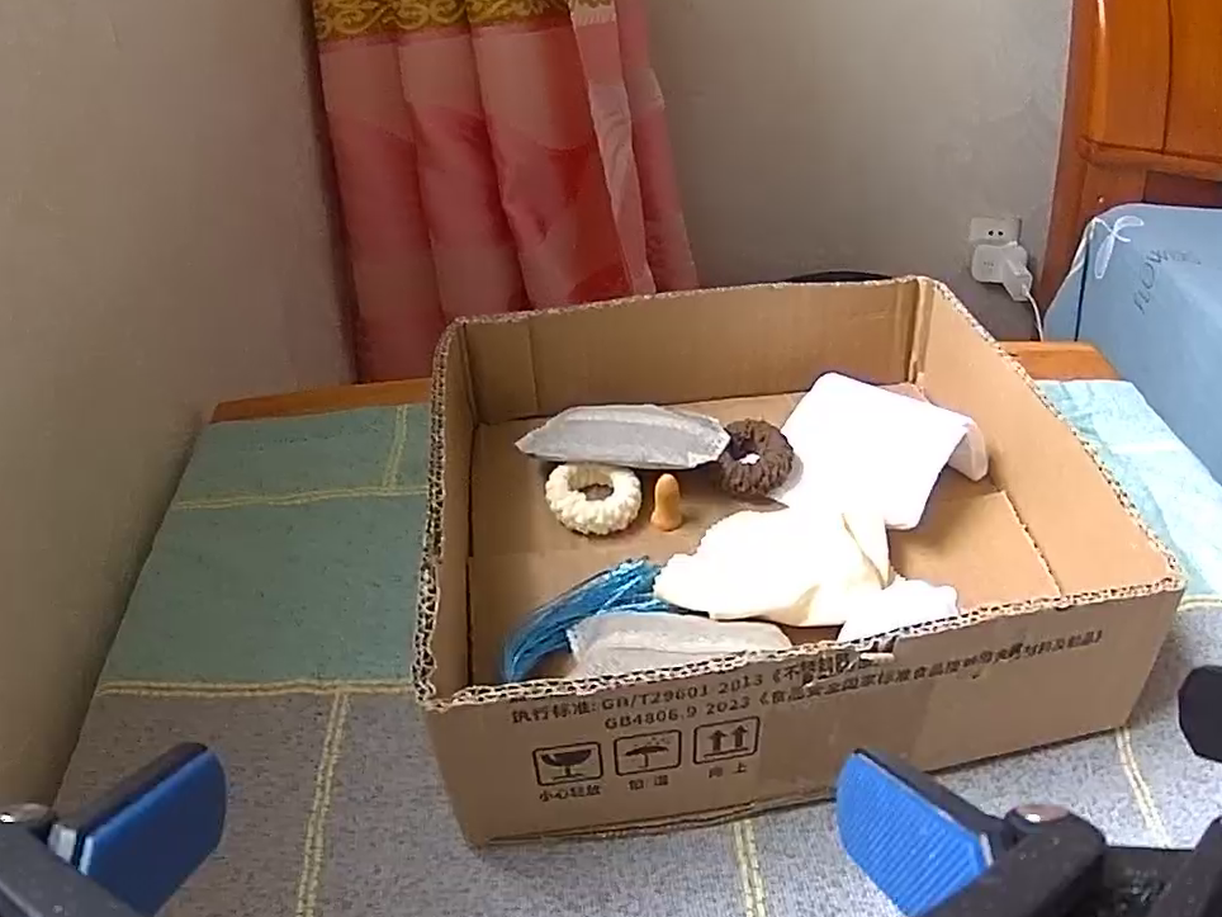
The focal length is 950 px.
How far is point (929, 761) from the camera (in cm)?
30.2
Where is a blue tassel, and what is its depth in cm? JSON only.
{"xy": [574, 605], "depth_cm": 36.0}
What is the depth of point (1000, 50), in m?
1.106
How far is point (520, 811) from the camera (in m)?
0.295
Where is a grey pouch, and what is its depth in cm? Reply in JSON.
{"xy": [619, 438], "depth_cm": 42.2}
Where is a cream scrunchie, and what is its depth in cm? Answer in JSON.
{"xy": [592, 499], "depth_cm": 42.8}
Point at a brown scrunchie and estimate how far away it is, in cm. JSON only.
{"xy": [752, 458], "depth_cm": 43.3}
